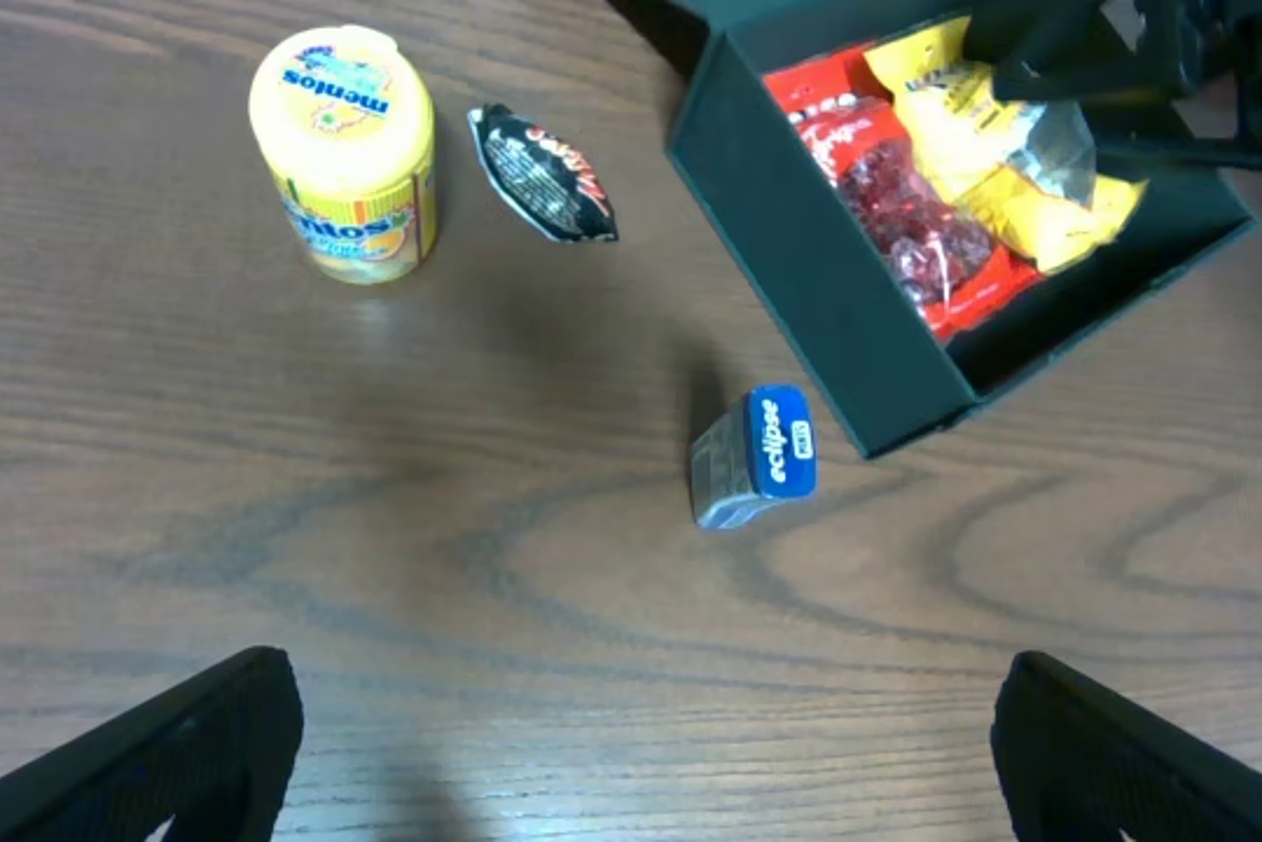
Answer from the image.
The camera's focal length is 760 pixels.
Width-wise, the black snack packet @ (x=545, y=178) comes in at 3.6 centimeters.
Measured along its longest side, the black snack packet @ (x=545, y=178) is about 8.0 centimeters.
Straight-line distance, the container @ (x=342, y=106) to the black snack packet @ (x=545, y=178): 11.0 centimeters.
